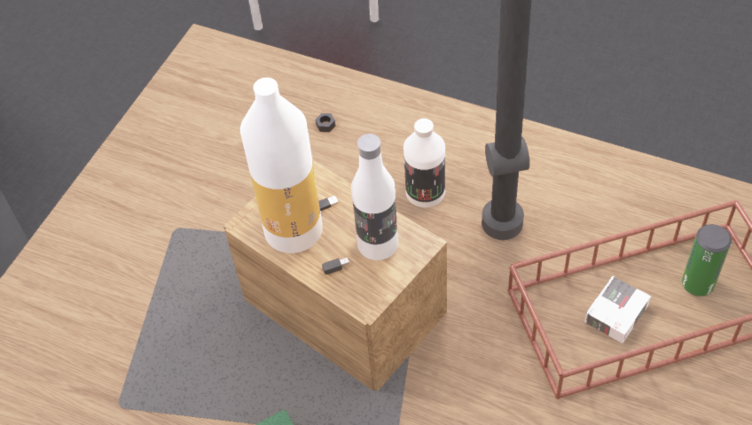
Question: Which sits closer to the camera, the nut at column 325, row 119 or the spot at column 250, row 243, in this frame?
Answer: The spot at column 250, row 243.

Question: What is the depth value of the spot at column 445, row 274?
Answer: Depth: 1.65 m.

Question: Checking: how far is the bottle at column 281, row 170 from my camera right now?
Answer: About 1.43 m from the camera.

Question: Let me know the depth of the box at column 617, row 309.
Answer: Depth: 1.69 m.

Question: Tell me how far into the scene the spot at column 719, row 191 sits, measured from the camera.
Answer: Approximately 1.86 m.

